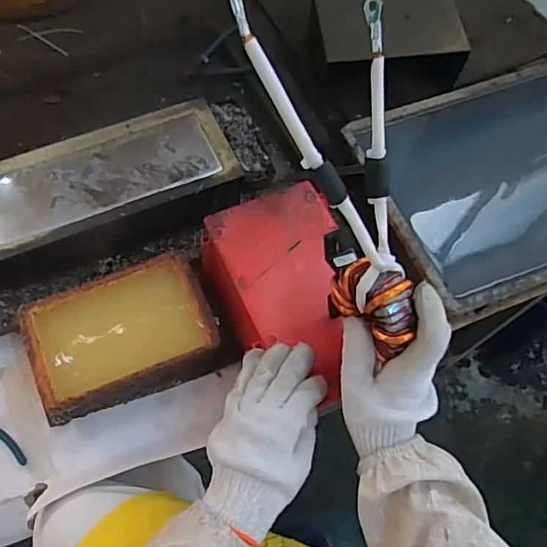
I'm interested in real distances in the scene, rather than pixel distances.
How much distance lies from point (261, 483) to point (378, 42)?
0.343m

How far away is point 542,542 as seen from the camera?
133.8 cm

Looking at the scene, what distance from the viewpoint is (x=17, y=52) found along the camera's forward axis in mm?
837

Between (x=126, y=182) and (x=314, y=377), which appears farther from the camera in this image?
(x=126, y=182)

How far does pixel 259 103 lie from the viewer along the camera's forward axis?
2.622ft

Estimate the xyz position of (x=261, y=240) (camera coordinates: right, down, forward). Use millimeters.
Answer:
(-18, -34, 569)

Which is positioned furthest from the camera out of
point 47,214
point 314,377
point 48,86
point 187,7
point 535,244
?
point 535,244

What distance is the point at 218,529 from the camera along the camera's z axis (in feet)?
1.301

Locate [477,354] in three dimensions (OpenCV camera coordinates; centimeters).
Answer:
(55.4, 23.5, 150.8)

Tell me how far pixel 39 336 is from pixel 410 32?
0.675m

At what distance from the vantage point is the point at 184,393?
0.587 metres

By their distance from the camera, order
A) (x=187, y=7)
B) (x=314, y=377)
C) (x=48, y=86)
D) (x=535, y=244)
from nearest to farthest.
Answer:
(x=314, y=377) < (x=48, y=86) < (x=187, y=7) < (x=535, y=244)

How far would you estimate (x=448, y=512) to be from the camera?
1.331 ft

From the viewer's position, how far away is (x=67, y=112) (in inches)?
30.58

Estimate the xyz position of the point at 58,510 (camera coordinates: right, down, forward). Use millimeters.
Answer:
(-218, 240, 481)

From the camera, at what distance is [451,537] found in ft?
1.309

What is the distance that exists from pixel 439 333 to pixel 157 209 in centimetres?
39.9

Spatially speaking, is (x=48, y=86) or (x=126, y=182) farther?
(x=48, y=86)

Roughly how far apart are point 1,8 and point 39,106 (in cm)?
25.6

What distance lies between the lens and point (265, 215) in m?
0.583

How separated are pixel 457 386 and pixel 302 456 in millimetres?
1133

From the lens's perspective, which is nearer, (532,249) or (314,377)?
(314,377)

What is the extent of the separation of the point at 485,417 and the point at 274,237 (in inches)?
43.95
